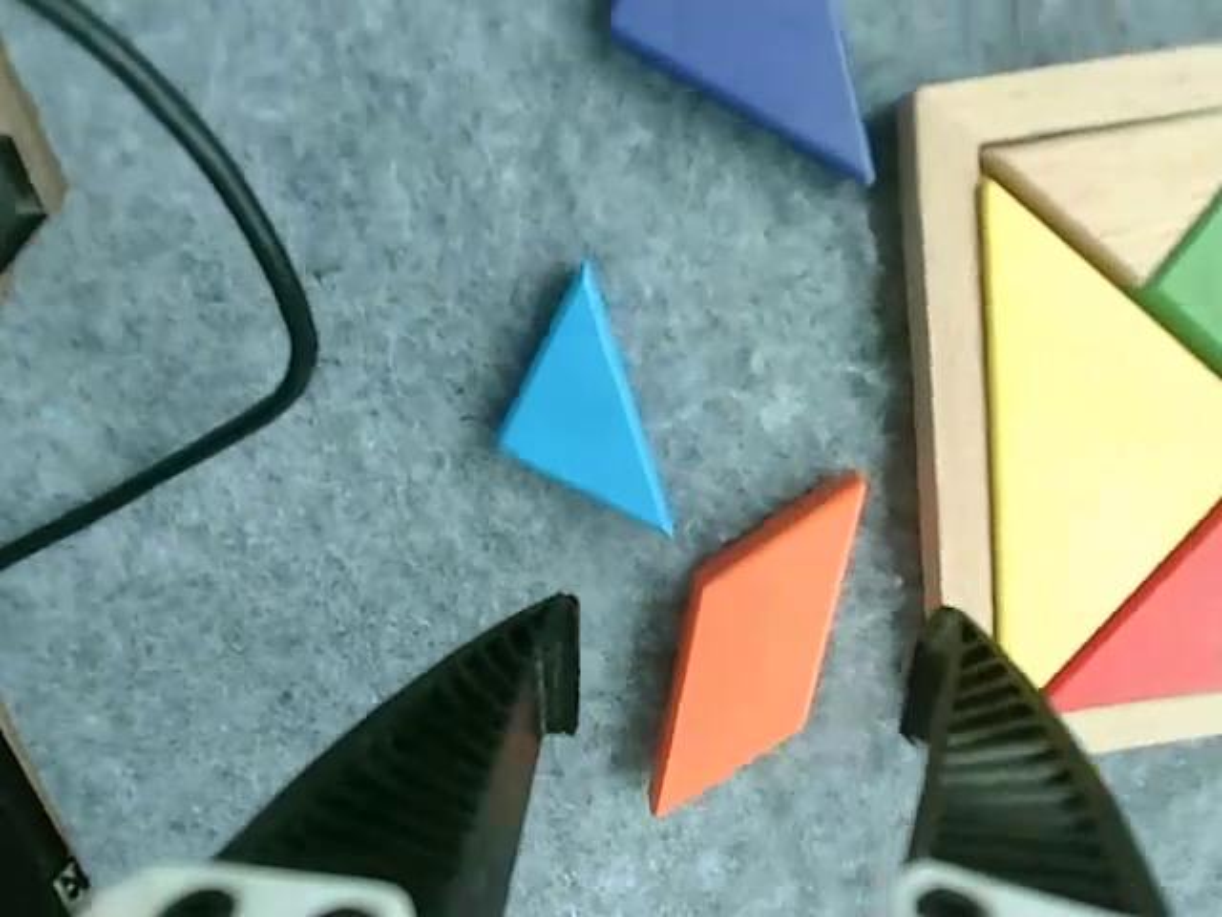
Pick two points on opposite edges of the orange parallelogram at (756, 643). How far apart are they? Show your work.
Real size ≈ 2.7 cm
Edges: (681, 624), (823, 661)
Apparent size = √((823 − 681)² + (661 − 624)²) = 147 px
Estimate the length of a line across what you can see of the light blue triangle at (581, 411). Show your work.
Real size ≈ 2.4 cm
Edges: (497, 439), (633, 395)
Apparent size = √((633 − 497)² + (439 − 395)²) = 143 px
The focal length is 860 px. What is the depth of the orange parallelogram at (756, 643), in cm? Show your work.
Depth = focal length × real size / apparent size = 860 × 2.7 / 147 = 15.8 cm
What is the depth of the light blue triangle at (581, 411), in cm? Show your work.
Depth = focal length × real size / apparent size = 860 × 2.4 / 143 = 14.4 cm
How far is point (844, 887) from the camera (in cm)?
18.2
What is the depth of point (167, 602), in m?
0.158
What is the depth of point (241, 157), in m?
0.137
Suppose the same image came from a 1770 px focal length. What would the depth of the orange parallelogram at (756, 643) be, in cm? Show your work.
Depth = focal length × real size / apparent size = 1770 × 2.7 / 147 = 32.5 cm
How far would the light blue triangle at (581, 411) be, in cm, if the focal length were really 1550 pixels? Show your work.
Depth = focal length × real size / apparent size = 1550 × 2.4 / 143 = 26.0 cm
